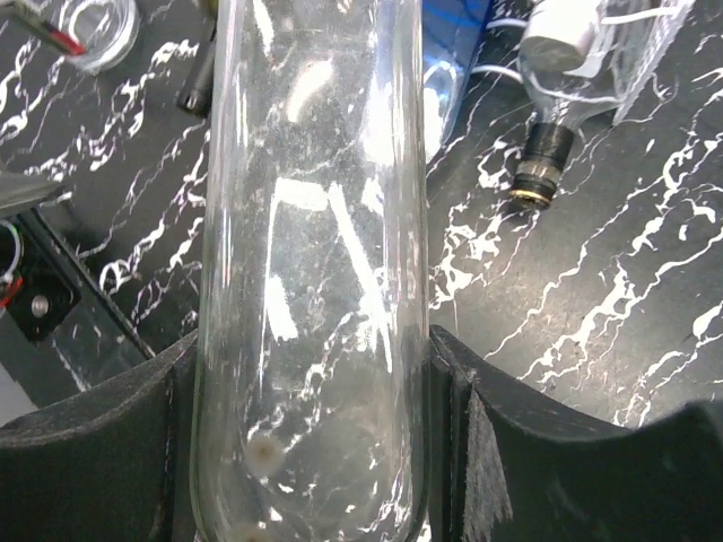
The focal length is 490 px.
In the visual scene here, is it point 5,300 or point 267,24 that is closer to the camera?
point 267,24

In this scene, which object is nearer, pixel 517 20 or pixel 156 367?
pixel 156 367

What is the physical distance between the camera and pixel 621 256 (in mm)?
365

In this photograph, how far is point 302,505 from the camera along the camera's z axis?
0.097m

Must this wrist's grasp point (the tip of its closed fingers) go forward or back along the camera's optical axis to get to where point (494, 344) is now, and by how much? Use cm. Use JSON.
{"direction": "forward", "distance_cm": 22.9}

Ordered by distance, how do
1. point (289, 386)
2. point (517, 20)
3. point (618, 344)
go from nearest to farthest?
point (289, 386)
point (618, 344)
point (517, 20)

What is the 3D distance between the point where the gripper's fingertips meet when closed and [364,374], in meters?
0.045

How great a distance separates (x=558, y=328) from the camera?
369 millimetres

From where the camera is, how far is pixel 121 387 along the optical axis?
9.2 cm

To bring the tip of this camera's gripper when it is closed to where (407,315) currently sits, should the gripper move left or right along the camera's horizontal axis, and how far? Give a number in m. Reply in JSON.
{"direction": "right", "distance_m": 0.022}

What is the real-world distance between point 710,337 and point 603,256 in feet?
0.289

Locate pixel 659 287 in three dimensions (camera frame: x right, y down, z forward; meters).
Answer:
(0.215, 0.012, 0.357)

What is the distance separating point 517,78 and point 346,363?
0.345 metres

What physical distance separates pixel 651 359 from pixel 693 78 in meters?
0.211

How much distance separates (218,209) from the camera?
0.111 metres

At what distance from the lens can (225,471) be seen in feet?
0.329

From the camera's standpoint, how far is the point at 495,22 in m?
0.402

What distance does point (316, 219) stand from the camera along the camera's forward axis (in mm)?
107

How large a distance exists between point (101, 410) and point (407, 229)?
7.1cm

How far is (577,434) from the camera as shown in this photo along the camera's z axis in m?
0.064

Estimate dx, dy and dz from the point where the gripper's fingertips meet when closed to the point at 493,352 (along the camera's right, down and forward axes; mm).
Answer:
(112, 44, 228)

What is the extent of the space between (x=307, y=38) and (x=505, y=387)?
8.7 cm

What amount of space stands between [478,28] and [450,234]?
0.149m

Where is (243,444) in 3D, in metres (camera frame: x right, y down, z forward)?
(-0.025, 0.036, 0.101)

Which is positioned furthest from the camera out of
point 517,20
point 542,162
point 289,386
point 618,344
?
point 517,20

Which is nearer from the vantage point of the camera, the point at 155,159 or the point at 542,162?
the point at 542,162

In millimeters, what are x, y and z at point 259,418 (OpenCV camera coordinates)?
(-21, 31, 101)
